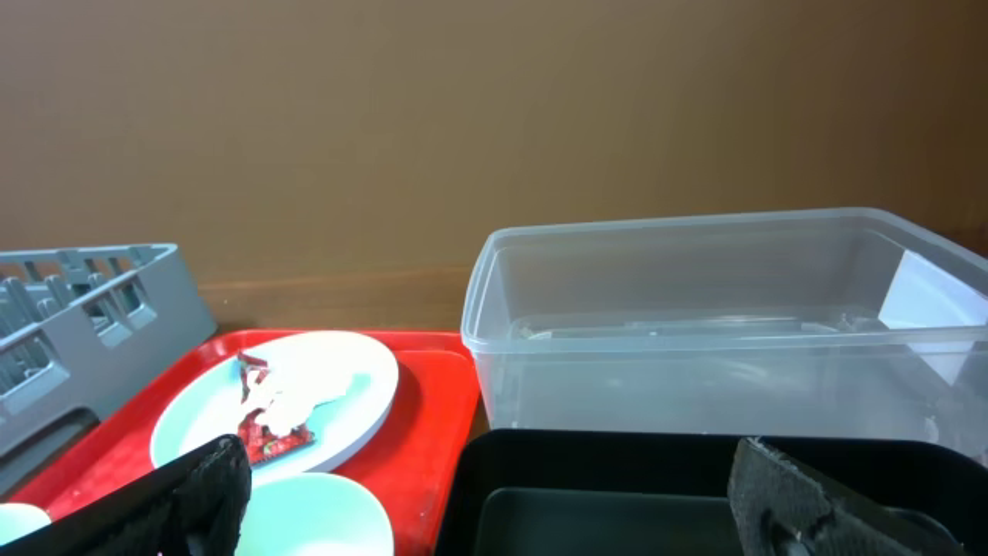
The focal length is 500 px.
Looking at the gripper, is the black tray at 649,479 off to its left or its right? right
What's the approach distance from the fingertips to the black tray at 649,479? ~14.8 centimeters
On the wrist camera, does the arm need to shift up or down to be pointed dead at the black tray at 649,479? down
